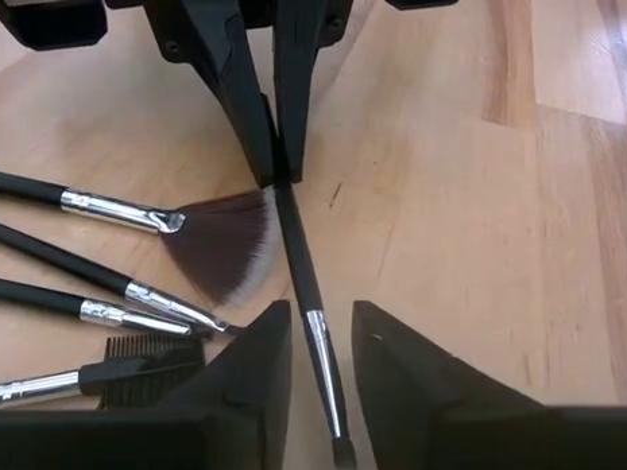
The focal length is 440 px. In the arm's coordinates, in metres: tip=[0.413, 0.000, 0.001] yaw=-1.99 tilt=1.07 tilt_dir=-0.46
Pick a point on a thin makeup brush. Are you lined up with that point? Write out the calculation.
Thin makeup brush: pixel (96, 311)
Going straight down, the gripper lands at: (323, 328)
Offset right in the image: about -0.061 m
Offset up in the image: about 0.007 m
Image right, in the arm's axes = (cos(yaw), sin(yaw)) = (cos(-1.99), sin(-1.99)) = (-0.407, -0.913)
Image up, in the arm's axes = (-sin(yaw), cos(yaw)) = (0.913, -0.407)
Move = offset right * image right + offset up * image up = -0.061 * (-0.407, -0.913) + 0.007 * (0.913, -0.407) = (0.031, 0.053) m
Target = tip + move = (0.413, 0.000) + (0.031, 0.053) = (0.444, 0.053) m
Length of the move = sqrt(0.031^2 + 0.053^2) = 0.061 m
Lined up (within 0.02 m)? 0.061 >= 0.02, so no
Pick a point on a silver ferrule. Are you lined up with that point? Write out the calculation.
Silver ferrule: pixel (139, 216)
Going straight down, the gripper lands at: (323, 328)
Offset right in the image: about -0.057 m
Offset up in the image: about 0.044 m
Image right, in the arm's axes = (cos(yaw), sin(yaw)) = (cos(-1.99), sin(-1.99)) = (-0.407, -0.913)
Image up, in the arm's axes = (-sin(yaw), cos(yaw)) = (0.913, -0.407)
Move = offset right * image right + offset up * image up = -0.057 * (-0.407, -0.913) + 0.044 * (0.913, -0.407) = (0.063, 0.034) m
Target = tip + move = (0.413, 0.000) + (0.063, 0.034) = (0.476, 0.034) m
Length of the move = sqrt(0.063^2 + 0.034^2) = 0.072 m
Lined up (within 0.02 m)? 0.072 >= 0.02, so no
